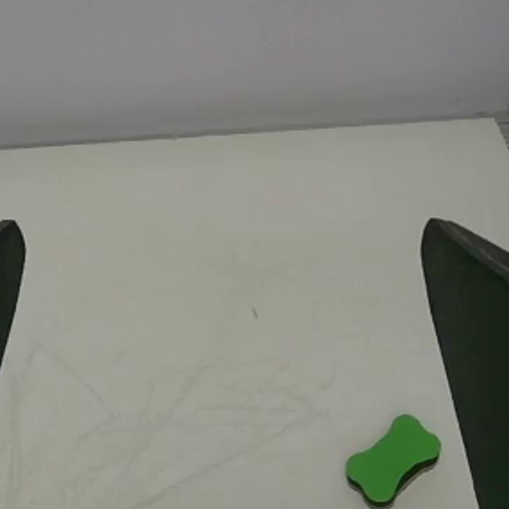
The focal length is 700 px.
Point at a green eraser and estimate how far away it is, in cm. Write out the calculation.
Location: (379, 470)
Opposite edges: (359, 492), (425, 429)
Size in the image = √((425 - 359)² + (492 - 429)²) = 91 px
True size ≈ 7.1 cm
Distance = focal length × true size / size in the image = 700 × 7.1 / 91 = 54.6 cm
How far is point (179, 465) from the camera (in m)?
0.56
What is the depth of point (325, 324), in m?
0.65
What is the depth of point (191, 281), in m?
0.71
